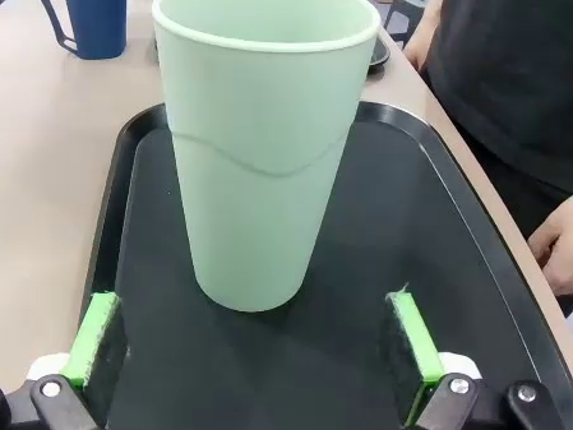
Are the camera and pixel (328,343) less than 130 millimetres apart? Answer yes or no.
Answer:
No
In this picture, how far from the camera is pixel (206,286) (millimeters)? No need to be exact.
Answer:
259
Find the distance between pixel (268,128) and the camera. Give it in millimeters. No need to be exact.
Answer:
162
Distance, pixel (356,383) to pixel (268,128) (millimeters)? No need to be exact.
Answer:
145
How far from the camera would you say pixel (355,425) is (millimeters)? No need to be exact.
Answer:
214
From where this photo was taken, how far away is pixel (357,227) (millimeters)? No need to be exact.
Answer:
315
What is the depth value of pixel (356,383) (millimeters)? No need to be exact.
Answer:
231
Q: distance between pixel (328,343) and pixel (206,286) (millimeters)? No need to be exact.
Answer:
76
